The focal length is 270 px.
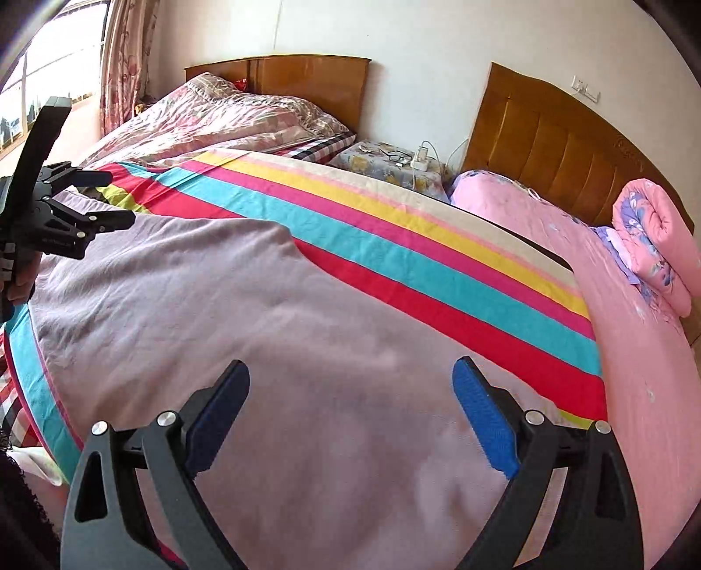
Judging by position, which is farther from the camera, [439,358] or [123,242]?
[123,242]

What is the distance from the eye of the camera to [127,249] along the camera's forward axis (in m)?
0.237

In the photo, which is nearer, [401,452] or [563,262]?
[401,452]

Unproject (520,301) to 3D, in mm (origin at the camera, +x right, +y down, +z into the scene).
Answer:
(209, 14, 292)

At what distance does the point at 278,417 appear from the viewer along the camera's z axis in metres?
0.165

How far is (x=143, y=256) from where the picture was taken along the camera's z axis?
0.763ft

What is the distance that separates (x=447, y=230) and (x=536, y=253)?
0.579ft

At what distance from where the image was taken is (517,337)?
0.252m

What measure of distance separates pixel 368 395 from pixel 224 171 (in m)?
0.449

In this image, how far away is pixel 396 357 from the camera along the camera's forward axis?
0.206m

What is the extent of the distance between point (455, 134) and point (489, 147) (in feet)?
0.748

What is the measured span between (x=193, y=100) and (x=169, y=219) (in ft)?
5.192

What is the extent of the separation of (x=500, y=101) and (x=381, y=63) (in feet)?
2.112

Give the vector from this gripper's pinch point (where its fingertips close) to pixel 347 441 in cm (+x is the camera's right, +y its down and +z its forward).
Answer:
(-0.5, 6.4, 3.1)

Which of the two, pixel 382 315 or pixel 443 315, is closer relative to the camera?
pixel 382 315

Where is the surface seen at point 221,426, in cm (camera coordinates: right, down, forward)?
(-4.7, 4.9, 8.0)

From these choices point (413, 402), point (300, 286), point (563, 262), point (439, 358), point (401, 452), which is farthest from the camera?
point (563, 262)

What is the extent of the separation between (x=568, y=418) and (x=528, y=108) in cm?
131.7

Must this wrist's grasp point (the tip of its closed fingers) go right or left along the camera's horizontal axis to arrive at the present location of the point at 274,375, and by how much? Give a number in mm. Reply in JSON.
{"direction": "left", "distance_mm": 59}

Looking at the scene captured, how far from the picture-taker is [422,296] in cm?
27.3

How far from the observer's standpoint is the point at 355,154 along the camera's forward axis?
114.3 cm

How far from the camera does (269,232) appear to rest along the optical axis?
26.9 centimetres

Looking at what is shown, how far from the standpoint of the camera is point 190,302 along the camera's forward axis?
22.0cm

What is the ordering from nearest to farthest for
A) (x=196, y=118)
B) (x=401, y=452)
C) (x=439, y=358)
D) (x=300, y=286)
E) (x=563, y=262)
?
(x=401, y=452) → (x=439, y=358) → (x=300, y=286) → (x=563, y=262) → (x=196, y=118)

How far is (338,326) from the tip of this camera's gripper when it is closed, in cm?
9.1

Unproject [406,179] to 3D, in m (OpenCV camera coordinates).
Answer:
(0.230, -0.472, 1.073)

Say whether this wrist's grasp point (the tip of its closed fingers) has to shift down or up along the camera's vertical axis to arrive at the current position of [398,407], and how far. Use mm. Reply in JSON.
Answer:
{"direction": "down", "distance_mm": 47}
